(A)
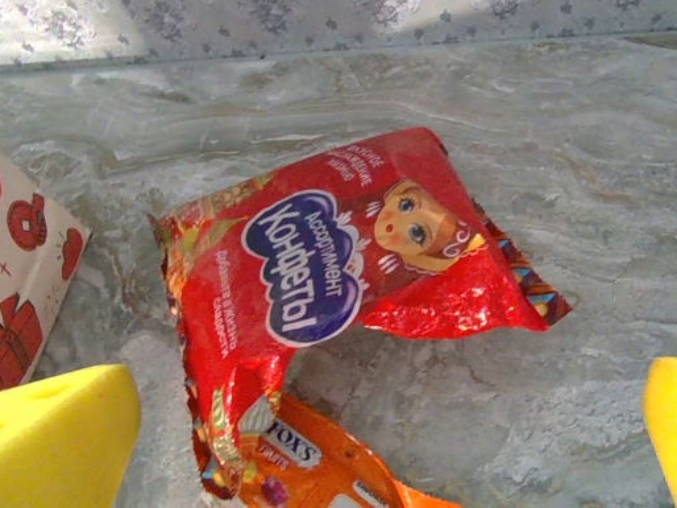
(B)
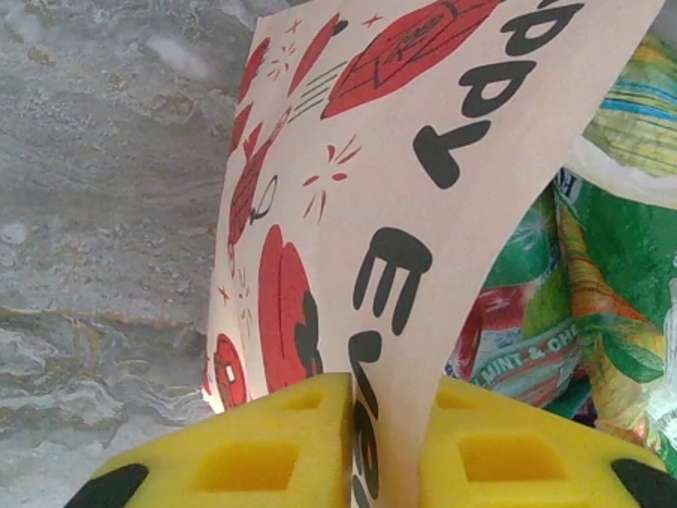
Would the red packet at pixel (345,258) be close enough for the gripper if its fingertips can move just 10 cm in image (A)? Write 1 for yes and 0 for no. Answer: 0
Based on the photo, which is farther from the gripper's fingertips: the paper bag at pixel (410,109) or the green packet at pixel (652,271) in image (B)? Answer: the green packet
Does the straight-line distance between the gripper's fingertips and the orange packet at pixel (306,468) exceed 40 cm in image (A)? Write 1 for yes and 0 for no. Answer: 0
